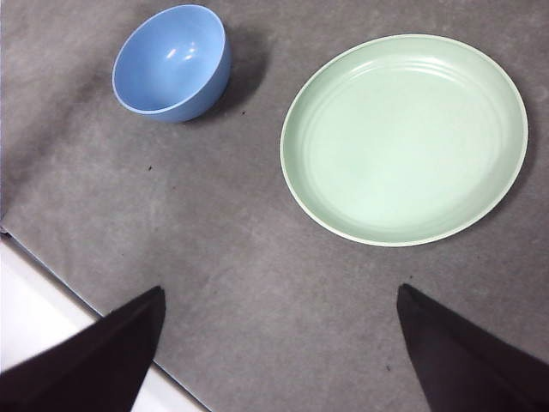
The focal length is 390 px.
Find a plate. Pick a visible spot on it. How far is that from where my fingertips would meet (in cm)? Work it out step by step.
Where the fingertips would meet: pixel (284, 297), depth ≈ 12.3 cm
Plate: pixel (403, 138), depth ≈ 34.8 cm
Ahead = object depth − fingertip depth = 34.8 − 12.3 = 22.5 cm
Right of the fingertips ≈ 10.9 cm
Down from the fingertips ≈ -8.9 cm
Straight-line distance = √(ahead² + right² + down²) = √(22.5² + 10.9² + (-8.9)²) = 26.5 cm
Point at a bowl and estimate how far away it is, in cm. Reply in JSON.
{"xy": [172, 63], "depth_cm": 46.2}
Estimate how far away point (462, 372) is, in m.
0.09
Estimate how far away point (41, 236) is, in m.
0.45
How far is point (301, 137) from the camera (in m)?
0.37
